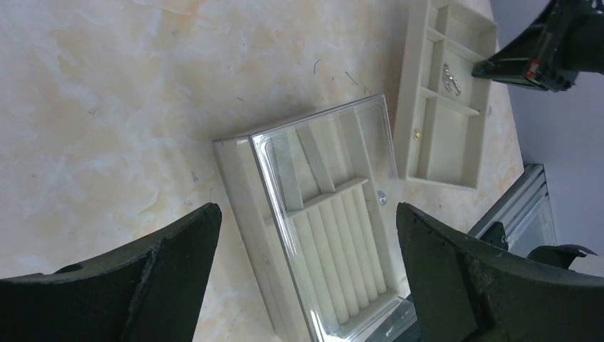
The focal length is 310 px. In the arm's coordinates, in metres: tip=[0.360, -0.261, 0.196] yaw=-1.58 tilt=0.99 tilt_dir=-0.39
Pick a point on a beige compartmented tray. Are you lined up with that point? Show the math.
Beige compartmented tray: at (451, 33)
Spot straight below the gripper: (216, 193)
Gap right in the picture ≈ 0.287 m
Gap up in the picture ≈ 0.207 m
Picture right, in the arm's axes = (cos(yaw), sin(yaw)) = (cos(-1.58), sin(-1.58)) = (-0.009, -1.000)
Picture up, in the arm's axes = (-sin(yaw), cos(yaw)) = (1.000, -0.009)
Move = gap right × picture right + gap up × picture up = 0.287 × (-0.009, -1.000) + 0.207 × (1.000, -0.009) = (0.204, -0.289) m
Target = tip + move = (0.360, -0.261) + (0.204, -0.289) = (0.564, -0.550) m
Distance to move = √(0.204² + (-0.289)²) = 0.354 m
Lined up (within 0.02 m)? 0.354 ≥ 0.02, so no
